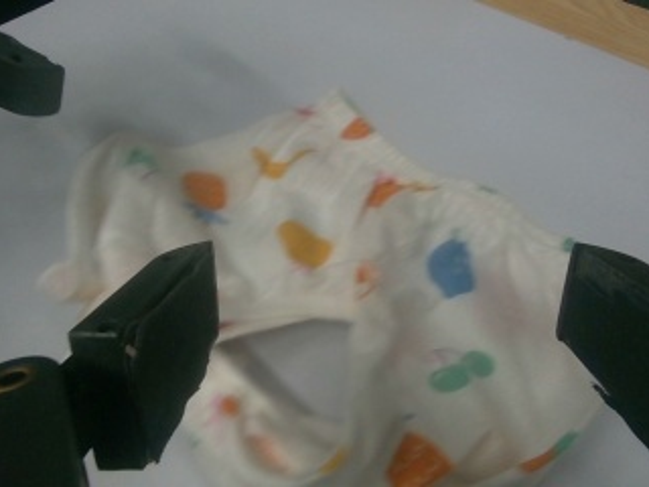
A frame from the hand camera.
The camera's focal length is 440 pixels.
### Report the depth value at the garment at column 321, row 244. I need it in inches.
8.7 inches

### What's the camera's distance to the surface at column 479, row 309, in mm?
194 millimetres

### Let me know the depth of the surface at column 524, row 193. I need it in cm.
23.1 centimetres

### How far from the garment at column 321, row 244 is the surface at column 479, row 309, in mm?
81 millimetres

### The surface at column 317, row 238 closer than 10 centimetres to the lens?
nope

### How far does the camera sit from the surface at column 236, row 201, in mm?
247 millimetres

